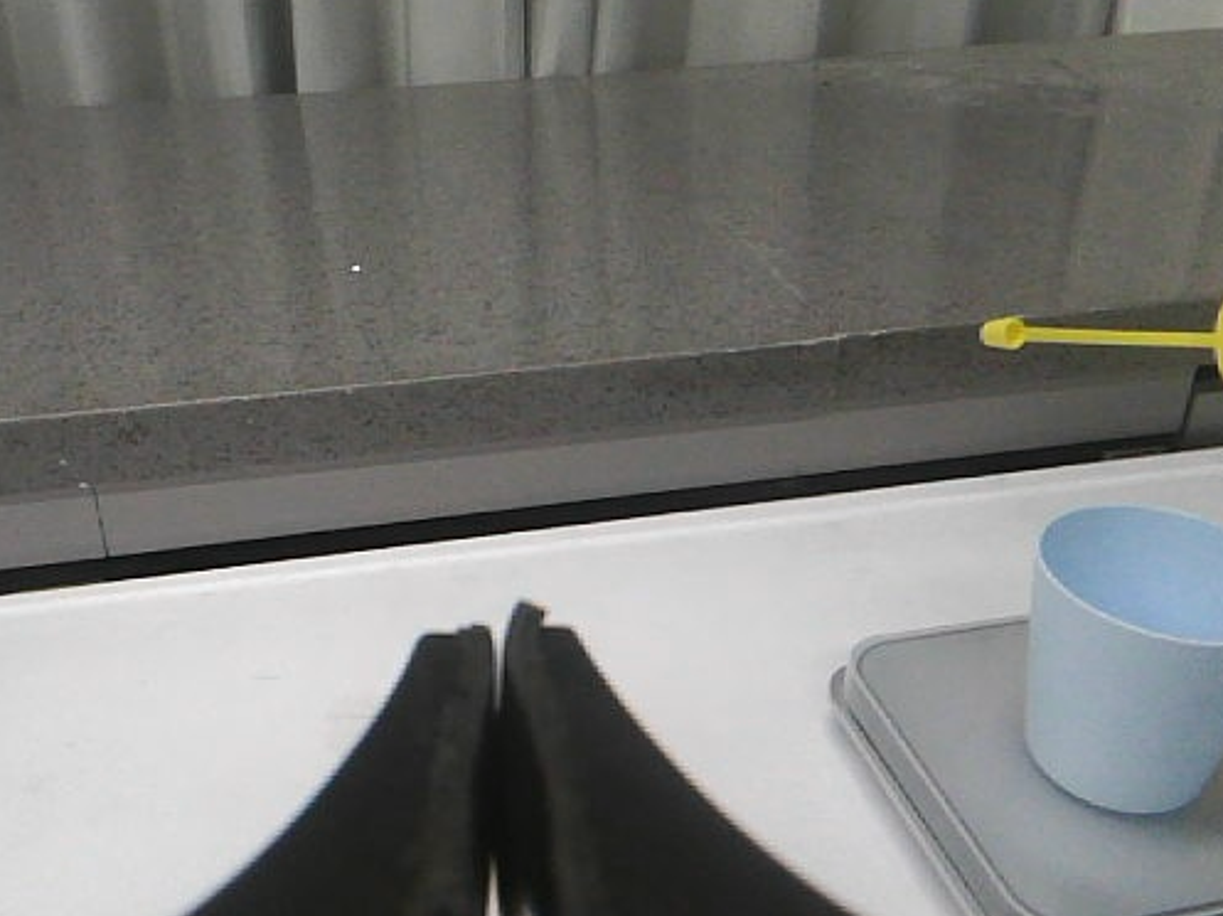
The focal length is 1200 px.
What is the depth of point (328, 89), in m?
1.14
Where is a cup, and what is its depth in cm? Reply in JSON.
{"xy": [1157, 606], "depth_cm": 41.3}
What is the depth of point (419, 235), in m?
0.76
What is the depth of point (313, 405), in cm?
57.4
